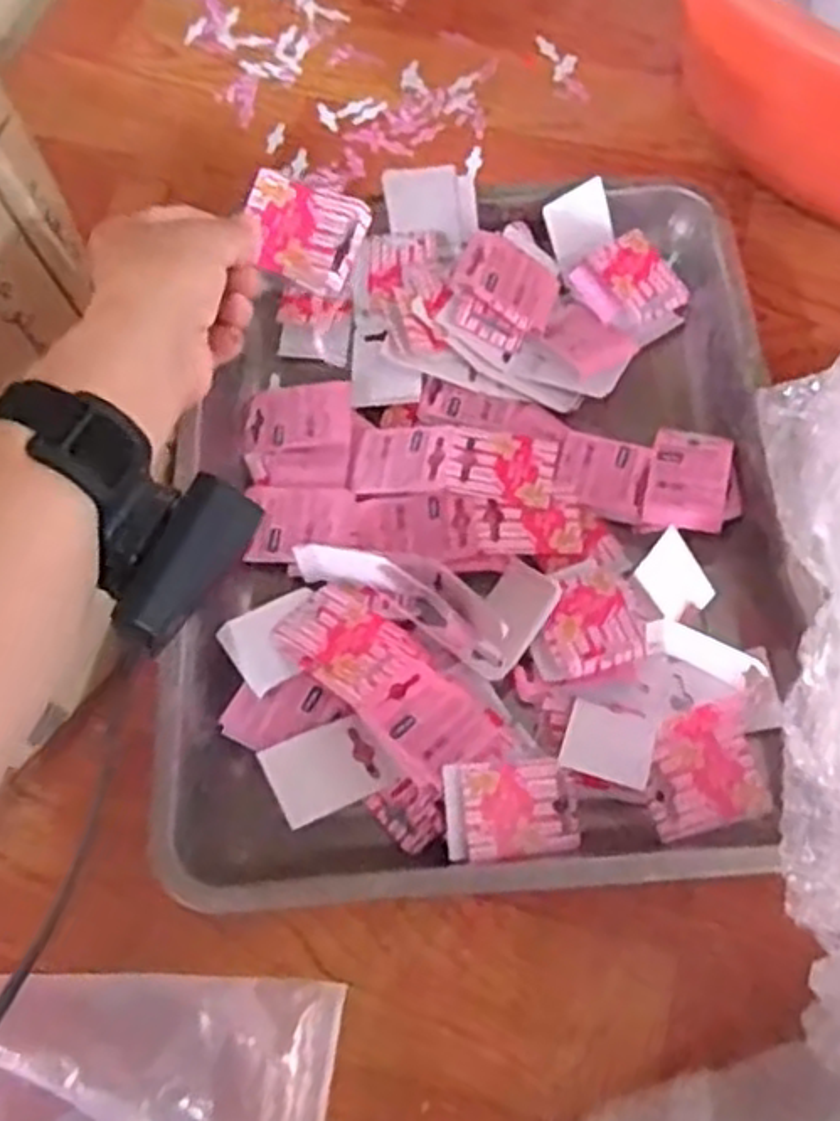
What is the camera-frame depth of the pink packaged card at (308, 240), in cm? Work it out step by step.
Opposite edges: (244, 204), (359, 249)
Real size across the view ≈ 5.9 cm
Size in the image = √((359 − 244)² + (249 − 204)²) = 123 px
Focal length ≈ 990 px
Distance from the camera = focal length × real size / size in the image = 990 × 5.9 / 123 = 47.5 cm
